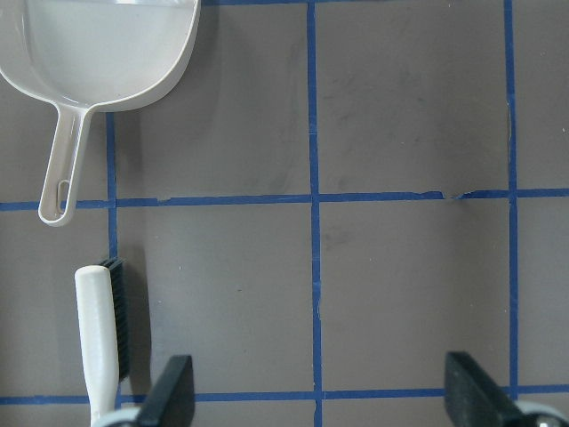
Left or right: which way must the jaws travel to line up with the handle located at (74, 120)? Left.
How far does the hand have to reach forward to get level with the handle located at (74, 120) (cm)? 29 cm.
